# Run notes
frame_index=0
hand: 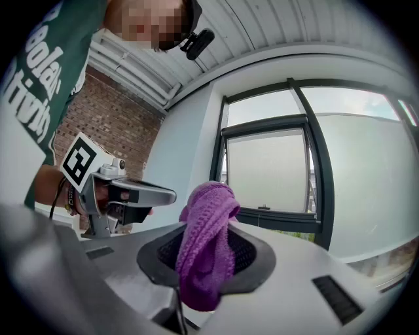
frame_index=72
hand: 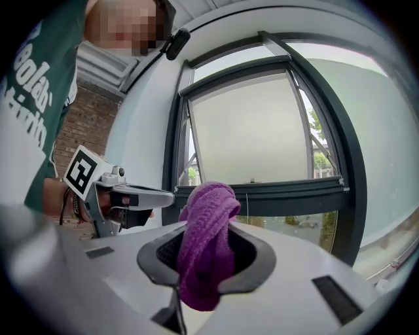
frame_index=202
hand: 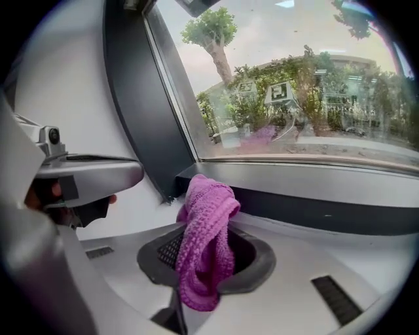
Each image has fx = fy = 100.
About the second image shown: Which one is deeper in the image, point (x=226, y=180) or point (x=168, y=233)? Point (x=226, y=180), by depth.
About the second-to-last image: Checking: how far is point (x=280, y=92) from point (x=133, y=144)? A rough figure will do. Roughly 87 centimetres.
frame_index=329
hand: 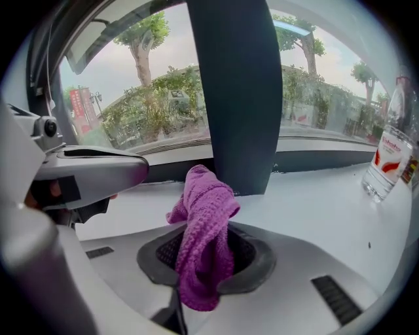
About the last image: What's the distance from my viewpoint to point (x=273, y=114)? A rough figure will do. 8 centimetres or so.
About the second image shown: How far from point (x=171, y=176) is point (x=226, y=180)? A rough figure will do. I get 33 centimetres.
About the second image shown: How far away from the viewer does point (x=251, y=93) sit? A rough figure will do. Roughly 52 centimetres.
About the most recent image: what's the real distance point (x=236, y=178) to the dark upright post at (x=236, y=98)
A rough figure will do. I'd say 9 centimetres.
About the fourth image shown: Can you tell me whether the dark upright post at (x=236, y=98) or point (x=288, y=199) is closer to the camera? I'd say the dark upright post at (x=236, y=98).
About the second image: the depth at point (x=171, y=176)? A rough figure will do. Its depth is about 55 centimetres.
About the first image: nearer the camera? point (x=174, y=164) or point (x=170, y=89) Should be point (x=174, y=164).
